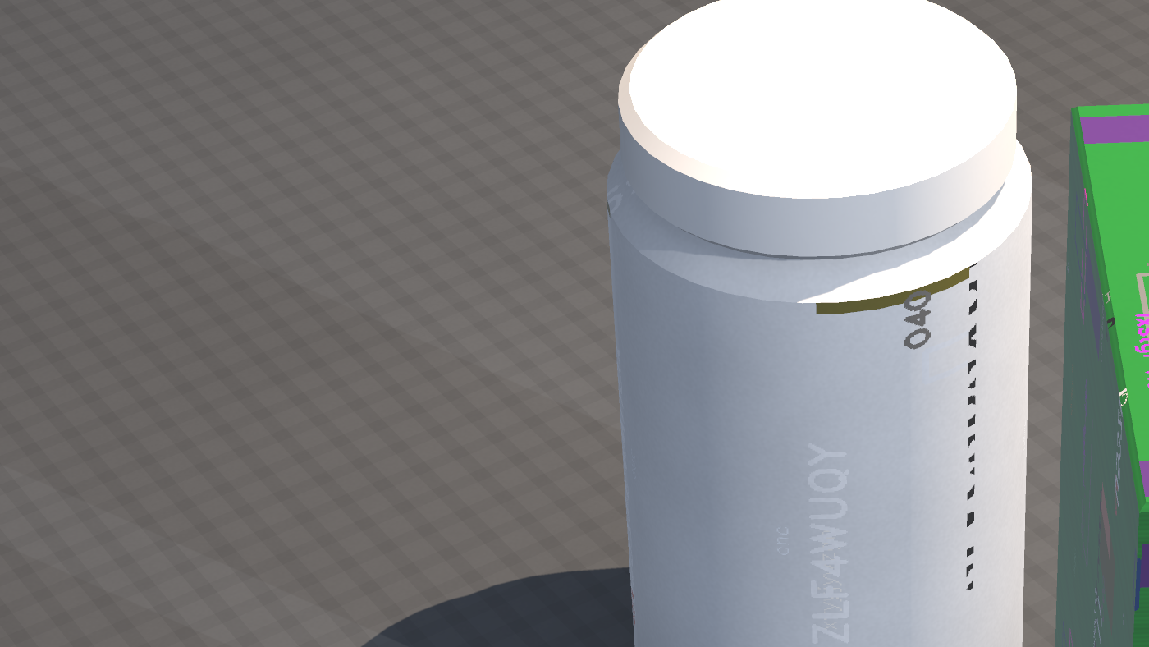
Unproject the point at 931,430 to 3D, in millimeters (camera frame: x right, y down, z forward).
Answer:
(59, 18, 572)

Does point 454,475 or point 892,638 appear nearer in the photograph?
point 892,638

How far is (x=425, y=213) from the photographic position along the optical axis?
77.8 cm

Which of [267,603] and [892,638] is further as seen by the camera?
[267,603]

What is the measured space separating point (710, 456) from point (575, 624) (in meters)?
0.09

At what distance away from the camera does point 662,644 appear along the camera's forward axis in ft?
2.02

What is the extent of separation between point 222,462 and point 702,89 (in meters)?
0.18

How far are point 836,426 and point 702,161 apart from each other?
5.0 centimetres

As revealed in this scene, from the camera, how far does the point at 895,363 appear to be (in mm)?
561

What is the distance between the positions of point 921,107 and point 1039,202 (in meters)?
0.21

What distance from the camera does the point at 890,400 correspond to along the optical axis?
56.5 centimetres

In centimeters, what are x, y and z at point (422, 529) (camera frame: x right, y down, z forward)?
(-3.0, 4.1, 68.7)

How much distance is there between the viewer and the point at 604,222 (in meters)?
0.77

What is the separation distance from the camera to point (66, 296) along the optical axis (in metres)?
0.76

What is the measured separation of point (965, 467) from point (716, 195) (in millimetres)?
69

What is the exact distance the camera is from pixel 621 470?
2.291 ft

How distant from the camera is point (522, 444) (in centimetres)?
70.7

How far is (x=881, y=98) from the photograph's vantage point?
1.848ft

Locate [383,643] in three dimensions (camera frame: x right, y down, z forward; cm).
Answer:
(-3.6, 6.1, 65.9)

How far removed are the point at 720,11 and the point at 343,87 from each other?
24.9 cm

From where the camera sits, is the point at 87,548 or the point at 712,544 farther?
the point at 87,548
